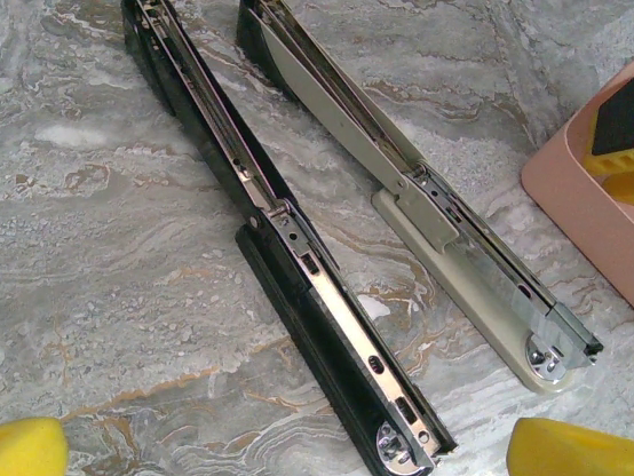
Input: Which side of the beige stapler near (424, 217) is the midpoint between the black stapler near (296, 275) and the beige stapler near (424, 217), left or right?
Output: left
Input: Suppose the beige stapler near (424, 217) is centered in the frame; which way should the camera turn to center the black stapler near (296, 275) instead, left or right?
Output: left
